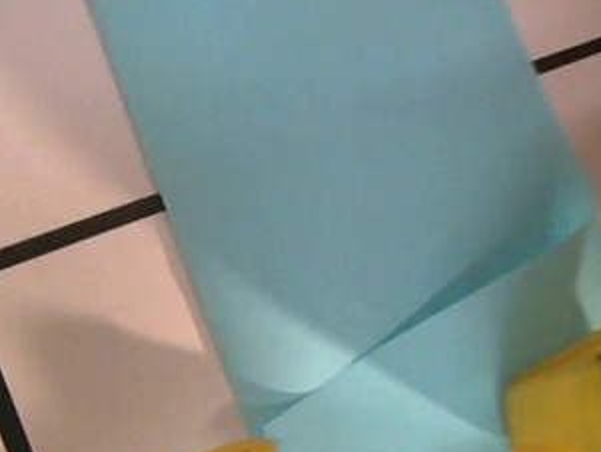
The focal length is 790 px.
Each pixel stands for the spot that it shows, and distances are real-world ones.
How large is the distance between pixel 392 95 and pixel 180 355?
0.245 feet

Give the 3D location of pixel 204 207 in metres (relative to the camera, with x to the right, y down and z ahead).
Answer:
(-0.020, -0.004, 0.167)

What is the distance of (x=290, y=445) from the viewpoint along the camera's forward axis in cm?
16.2

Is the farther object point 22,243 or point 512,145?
point 512,145

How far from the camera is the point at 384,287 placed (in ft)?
0.567

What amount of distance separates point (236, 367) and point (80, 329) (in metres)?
0.031

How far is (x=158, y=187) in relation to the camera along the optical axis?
0.542ft

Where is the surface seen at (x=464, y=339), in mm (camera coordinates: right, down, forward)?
(37, 25, 175)

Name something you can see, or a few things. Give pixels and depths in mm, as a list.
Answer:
- sheet (324, 111): 177 mm

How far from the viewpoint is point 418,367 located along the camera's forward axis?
0.171m

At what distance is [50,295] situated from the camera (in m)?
0.157

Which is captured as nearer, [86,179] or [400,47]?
[86,179]

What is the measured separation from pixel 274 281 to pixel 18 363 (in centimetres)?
5.1

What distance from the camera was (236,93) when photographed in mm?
173

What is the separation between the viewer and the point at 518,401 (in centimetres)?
16.6

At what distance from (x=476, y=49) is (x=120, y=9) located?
0.083 meters

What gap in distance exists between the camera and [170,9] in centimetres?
17.3
